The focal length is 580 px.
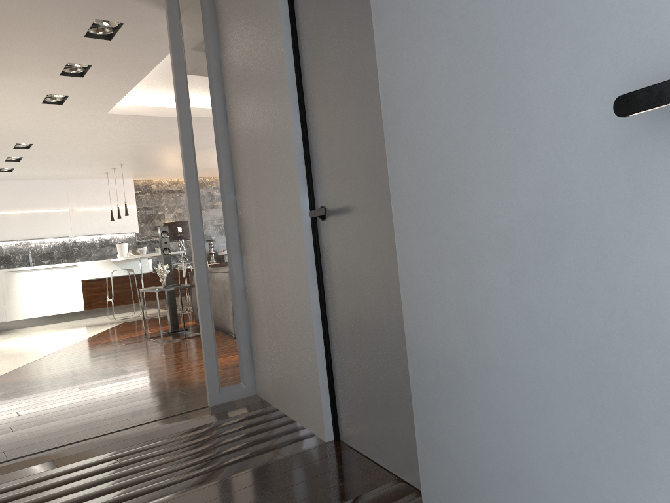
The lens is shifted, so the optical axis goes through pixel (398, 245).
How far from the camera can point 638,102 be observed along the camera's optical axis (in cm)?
70

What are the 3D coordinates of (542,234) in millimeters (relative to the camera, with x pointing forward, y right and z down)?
(949, 237, -18)

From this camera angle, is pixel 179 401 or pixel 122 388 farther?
pixel 122 388

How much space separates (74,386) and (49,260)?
24.0ft

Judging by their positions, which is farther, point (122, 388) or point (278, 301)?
point (122, 388)

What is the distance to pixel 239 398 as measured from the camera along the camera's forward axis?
11.0ft

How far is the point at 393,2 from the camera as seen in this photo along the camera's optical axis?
1280mm

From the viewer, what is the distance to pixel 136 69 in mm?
4914

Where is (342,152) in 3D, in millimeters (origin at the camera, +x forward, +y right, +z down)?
(2151, -208, -347)

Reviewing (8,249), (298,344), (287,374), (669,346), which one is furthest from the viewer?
(8,249)

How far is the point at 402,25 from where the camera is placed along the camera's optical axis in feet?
4.13

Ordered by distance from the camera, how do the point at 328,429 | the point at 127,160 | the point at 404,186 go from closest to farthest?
the point at 404,186
the point at 328,429
the point at 127,160

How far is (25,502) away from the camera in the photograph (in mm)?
2128

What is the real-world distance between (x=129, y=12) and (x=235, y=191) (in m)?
1.53

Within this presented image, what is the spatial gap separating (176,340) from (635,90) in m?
6.14

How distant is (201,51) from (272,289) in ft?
4.90

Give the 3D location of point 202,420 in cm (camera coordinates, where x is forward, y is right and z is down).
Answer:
(298, -101, 90)

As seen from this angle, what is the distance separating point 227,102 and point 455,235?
2.58 m

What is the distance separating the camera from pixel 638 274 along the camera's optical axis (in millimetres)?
794

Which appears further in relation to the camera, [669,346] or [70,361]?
[70,361]

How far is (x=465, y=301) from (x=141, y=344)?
229 inches

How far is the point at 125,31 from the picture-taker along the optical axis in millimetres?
4115

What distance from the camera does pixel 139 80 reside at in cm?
523
